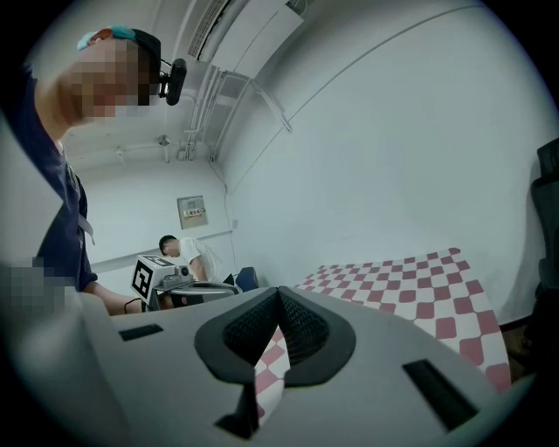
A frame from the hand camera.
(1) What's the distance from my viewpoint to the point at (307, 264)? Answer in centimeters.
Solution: about 109.8 cm
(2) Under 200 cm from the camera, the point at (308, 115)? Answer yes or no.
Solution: yes
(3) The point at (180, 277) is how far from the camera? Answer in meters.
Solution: about 0.197 m
